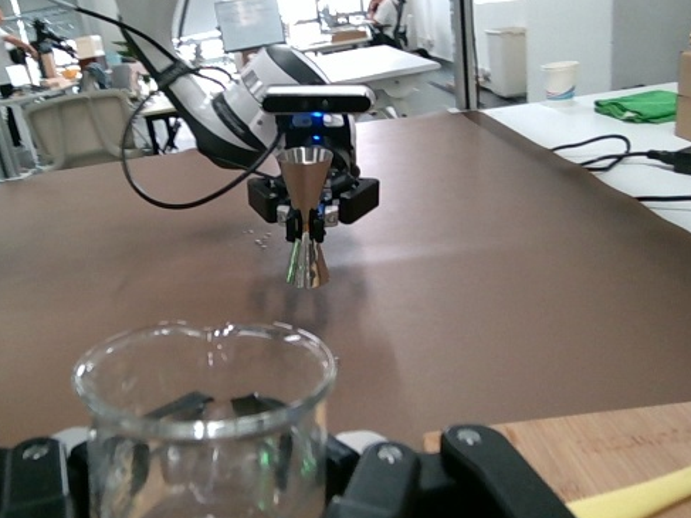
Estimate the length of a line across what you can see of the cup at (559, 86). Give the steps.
Physical size ≈ 8.3 cm
Opposite edges: (559, 63), (559, 101)
Size in the image = 101 - 63 = 38 px
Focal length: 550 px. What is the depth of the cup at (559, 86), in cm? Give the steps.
Depth = focal length × physical size / size in the image = 550 × 8.3 / 38 = 120.1 cm
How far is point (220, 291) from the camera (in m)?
0.615
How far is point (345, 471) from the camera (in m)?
0.112
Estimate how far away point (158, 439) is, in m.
0.107
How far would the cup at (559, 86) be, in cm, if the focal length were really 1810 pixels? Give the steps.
Depth = focal length × physical size / size in the image = 1810 × 8.3 / 38 = 395.3 cm
